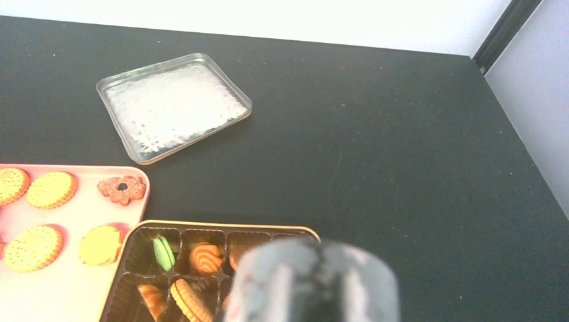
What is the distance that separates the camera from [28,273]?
0.287 metres

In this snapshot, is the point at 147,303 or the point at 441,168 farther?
the point at 441,168

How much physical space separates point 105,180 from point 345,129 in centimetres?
32.7

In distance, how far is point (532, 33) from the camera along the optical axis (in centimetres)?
50.0

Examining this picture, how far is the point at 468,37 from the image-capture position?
1.882 feet

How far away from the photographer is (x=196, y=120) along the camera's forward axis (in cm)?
42.0

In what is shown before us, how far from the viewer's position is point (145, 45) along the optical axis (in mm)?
535

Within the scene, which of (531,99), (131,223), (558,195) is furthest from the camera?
(531,99)

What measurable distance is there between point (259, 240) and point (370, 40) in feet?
1.612

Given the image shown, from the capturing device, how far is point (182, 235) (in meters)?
0.274

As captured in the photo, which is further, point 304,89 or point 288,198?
point 304,89

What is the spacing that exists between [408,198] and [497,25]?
0.432 m

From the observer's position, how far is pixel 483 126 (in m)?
0.461

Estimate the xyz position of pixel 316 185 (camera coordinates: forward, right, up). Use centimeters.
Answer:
(37.3, 4.5, -3.0)

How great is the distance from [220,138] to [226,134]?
0.011 meters

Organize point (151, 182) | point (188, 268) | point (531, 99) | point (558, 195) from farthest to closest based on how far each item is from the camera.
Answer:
point (531, 99), point (558, 195), point (151, 182), point (188, 268)

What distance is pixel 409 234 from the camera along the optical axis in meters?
0.340

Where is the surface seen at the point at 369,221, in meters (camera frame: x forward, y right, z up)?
(0.347, 0.105, -0.071)

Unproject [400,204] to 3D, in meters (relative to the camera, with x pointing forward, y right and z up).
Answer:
(0.363, 0.150, -0.054)

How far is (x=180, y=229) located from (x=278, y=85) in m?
0.302

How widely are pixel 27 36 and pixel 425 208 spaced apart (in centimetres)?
73.3

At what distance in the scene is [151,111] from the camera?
1.393ft

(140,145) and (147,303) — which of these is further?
(140,145)
